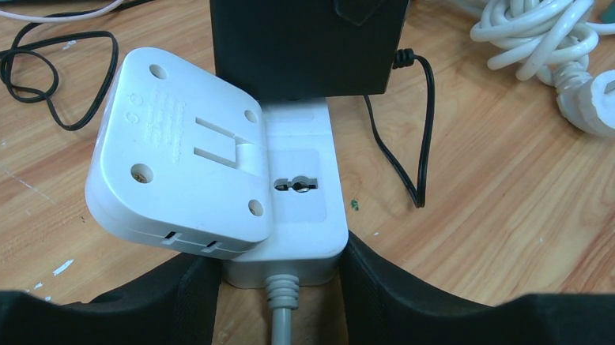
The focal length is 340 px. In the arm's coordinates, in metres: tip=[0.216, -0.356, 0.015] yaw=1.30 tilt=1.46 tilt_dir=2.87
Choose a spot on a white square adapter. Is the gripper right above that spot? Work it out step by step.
White square adapter: pixel (213, 179)
Going straight down, the gripper lands at: (284, 235)
Gap right in the image ≈ -0.023 m
Gap up in the image ≈ -0.007 m, ignoring height (the point only appears above the landing spot because of the viewpoint)
Image right, in the arm's axes = (cos(yaw), sin(yaw)) = (cos(1.30), sin(1.30)) = (0.267, 0.964)
Image up, in the arm's axes = (-sin(yaw), cos(yaw)) = (-0.964, 0.267)
Move = gap right * image right + gap up * image up = -0.023 * (0.267, 0.964) + (-0.007) * (-0.964, 0.267) = (0.001, -0.024) m
New position = tip + move = (0.216, -0.356) + (0.001, -0.024) = (0.217, -0.380) m
Length of the move = sqrt(0.001^2 + (-0.024)^2) = 0.024 m
Lined up (within 0.02 m)? 0.024 >= 0.02, so no
